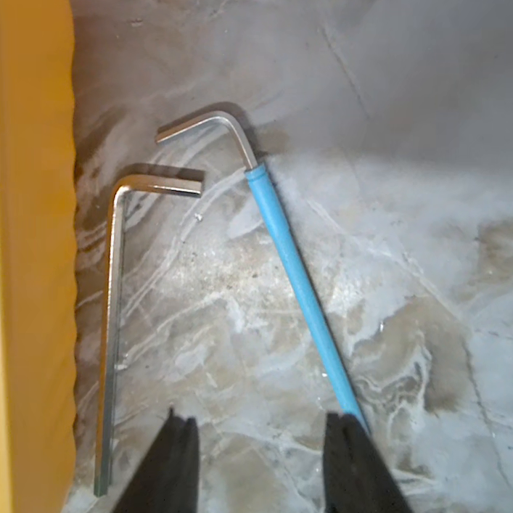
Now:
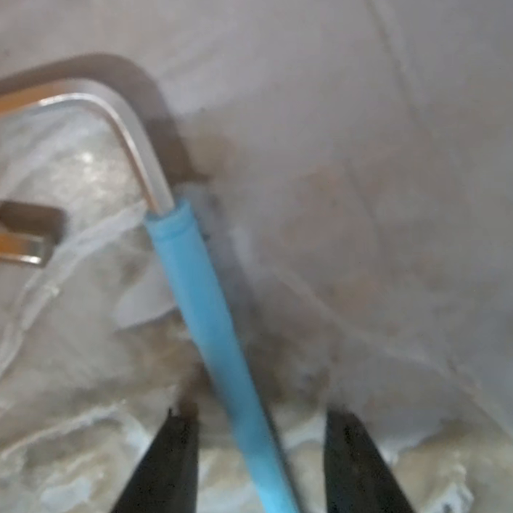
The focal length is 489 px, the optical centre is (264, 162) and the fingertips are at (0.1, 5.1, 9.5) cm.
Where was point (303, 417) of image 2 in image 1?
[328, 295]
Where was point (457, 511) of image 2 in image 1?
[423, 368]
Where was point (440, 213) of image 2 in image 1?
[386, 168]
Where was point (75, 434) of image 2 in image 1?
[201, 311]
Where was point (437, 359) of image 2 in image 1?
[396, 254]
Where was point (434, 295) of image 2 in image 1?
[389, 214]
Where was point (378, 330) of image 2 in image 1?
[363, 236]
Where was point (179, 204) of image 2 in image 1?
[260, 164]
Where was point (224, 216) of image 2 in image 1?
[284, 172]
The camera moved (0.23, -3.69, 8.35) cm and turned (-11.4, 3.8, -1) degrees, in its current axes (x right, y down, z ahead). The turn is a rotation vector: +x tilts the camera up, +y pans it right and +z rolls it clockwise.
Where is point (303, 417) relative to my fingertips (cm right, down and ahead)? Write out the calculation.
Same point in image 1: (328, 295)
Lens distortion: small
Corrected for the turn = (328, 295) rotated by (11.4, -3.8, 1) degrees = (292, 195)
Disparity in y = 195 − 417 = -222 px
Pixels from centre = 195 − 162 = 33 px
Depth = (focal length × move down − pixels from centre × move ahead) ÷ disparity = (489 × (-3.69) − 33 × 8.35) ÷ (-222) = (-1804.41 − 275.55) ÷ (-222) = -2079.96 ÷ (-222) = 9.4 cm
Right of the camera ≈ 0.8 cm
Down from the camera ≈ 4.6 cm
Offset = (right, down, depth) − fingertips = (0.8, 4.6, 9.4) − (0.1, 5.1, 9.5) = (0.7, -0.5, -0.1) cm
Is that point where the fingertips would close? yes
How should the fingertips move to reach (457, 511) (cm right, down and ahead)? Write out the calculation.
Same point in image 1: (423, 368)
Lens distortion: small
Corrected for the turn = (423, 368) rotated by (11.4, -3.8, 1) degrees = (377, 261)
Disparity in y = 261 − 511 = -250 px
Pixels from centre = 261 − 162 = 99 px
Depth = (focal length × move down − pixels from centre × move ahead) ÷ disparity = (489 × (-3.69) − 99 × 8.35) ÷ (-250) = (-1804.41 − 826.65) ÷ (-250) = -2631.06 ÷ (-250) = 10.5 cm
Right of the camera ≈ 4.2 cm
Down from the camera ≈ 7.0 cm
Offset = (right, down, depth) − fingertips = (4.2, 7.0, 10.5) − (0.1, 5.1, 9.5) = (4.1, 1.9, 1.0) cm
Is that point where the fingertips would close? no
